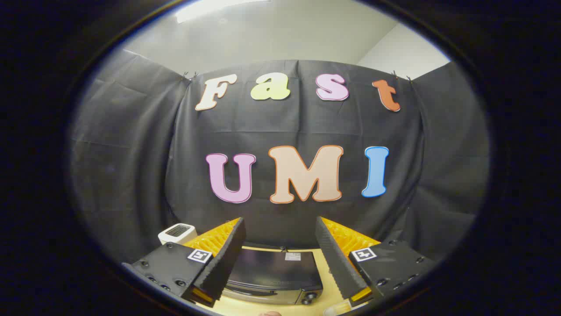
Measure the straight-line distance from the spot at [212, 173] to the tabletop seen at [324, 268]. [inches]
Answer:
32.0
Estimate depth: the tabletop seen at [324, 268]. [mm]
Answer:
471
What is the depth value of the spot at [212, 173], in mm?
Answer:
735
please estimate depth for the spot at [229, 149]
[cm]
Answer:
73.0
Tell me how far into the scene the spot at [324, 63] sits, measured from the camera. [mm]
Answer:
701
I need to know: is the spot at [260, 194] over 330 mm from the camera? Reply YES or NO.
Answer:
YES
